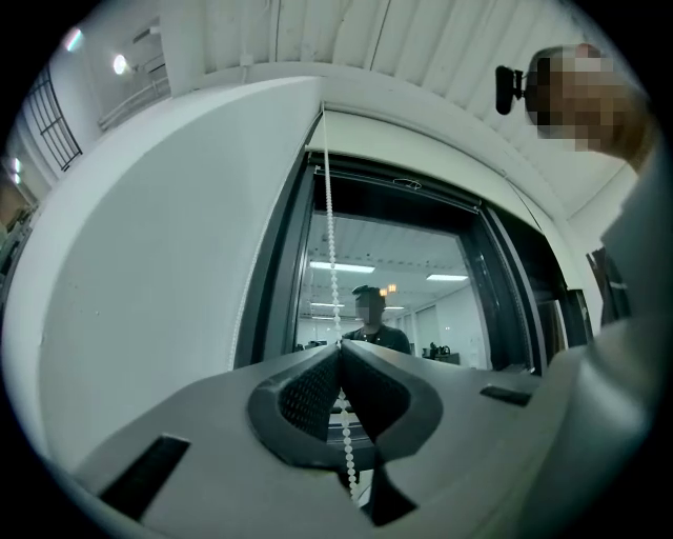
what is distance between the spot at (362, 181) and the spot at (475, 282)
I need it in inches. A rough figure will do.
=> 26 in
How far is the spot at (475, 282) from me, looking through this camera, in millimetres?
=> 576 mm
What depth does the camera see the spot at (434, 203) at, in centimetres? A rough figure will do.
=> 57 cm
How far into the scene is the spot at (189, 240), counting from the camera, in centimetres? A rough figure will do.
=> 11 cm
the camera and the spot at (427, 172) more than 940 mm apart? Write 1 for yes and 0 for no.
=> 0
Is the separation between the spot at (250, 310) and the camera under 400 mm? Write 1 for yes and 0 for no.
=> 1
